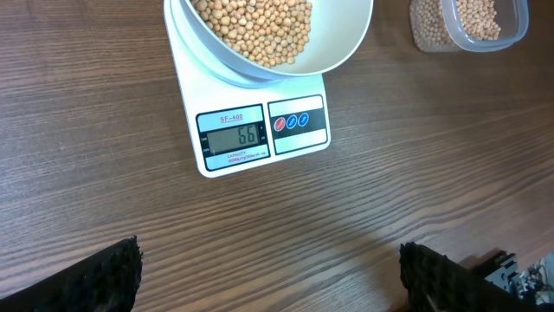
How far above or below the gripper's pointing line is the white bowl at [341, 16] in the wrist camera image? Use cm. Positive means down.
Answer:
-7.4
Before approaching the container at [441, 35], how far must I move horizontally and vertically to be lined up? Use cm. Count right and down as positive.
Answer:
[20.9, -5.4]
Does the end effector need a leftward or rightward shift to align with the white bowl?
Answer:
right
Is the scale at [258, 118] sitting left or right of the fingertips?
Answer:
left
